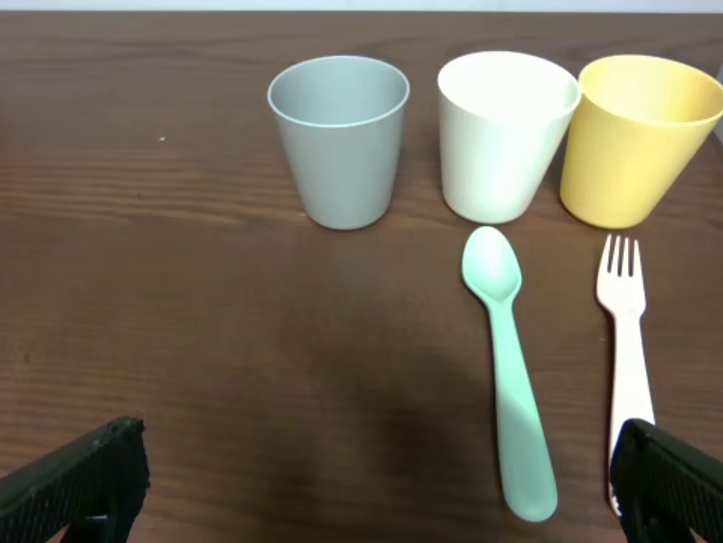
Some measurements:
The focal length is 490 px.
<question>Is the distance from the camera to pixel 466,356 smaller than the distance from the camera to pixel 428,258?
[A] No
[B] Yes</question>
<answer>[B]</answer>
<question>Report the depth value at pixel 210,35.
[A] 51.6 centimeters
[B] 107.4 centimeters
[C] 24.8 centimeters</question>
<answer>[A]</answer>
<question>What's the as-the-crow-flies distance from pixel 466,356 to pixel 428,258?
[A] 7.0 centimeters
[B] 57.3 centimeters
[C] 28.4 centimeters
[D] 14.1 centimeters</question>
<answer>[A]</answer>
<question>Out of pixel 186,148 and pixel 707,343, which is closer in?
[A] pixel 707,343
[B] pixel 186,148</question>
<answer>[A]</answer>
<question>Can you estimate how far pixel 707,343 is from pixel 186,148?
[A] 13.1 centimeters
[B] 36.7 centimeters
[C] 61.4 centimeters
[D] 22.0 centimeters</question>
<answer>[B]</answer>
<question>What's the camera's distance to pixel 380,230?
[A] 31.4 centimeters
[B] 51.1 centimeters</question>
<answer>[A]</answer>
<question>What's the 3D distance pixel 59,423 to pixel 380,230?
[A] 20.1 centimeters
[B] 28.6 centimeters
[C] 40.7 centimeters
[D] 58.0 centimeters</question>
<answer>[A]</answer>
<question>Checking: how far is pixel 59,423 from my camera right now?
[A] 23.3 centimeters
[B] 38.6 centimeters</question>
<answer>[A]</answer>
